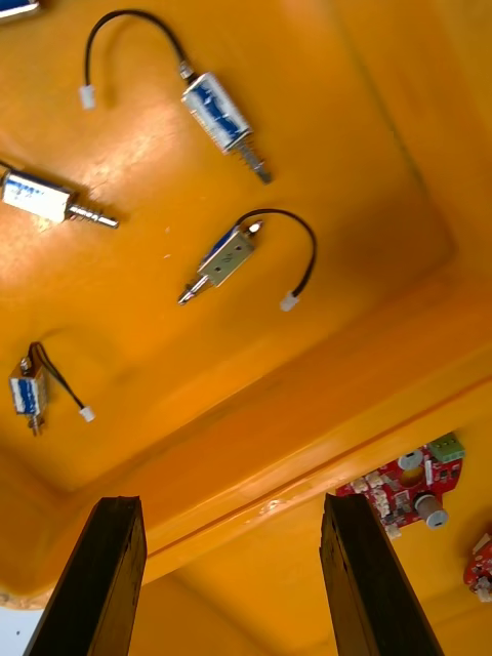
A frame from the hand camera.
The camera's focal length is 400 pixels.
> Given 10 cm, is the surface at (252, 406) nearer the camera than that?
no
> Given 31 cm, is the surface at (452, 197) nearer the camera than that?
yes
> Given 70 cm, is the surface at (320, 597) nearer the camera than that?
yes
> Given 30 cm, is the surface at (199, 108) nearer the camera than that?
yes
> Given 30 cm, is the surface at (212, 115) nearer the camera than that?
yes
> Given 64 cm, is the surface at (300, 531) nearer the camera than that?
yes
